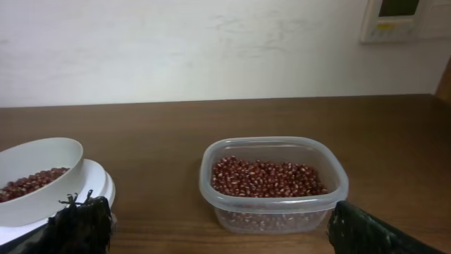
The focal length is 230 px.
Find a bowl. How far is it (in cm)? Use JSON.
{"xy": [249, 215], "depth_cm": 24.0}
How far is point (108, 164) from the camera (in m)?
0.400
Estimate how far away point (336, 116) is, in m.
0.525
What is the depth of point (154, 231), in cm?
27.9
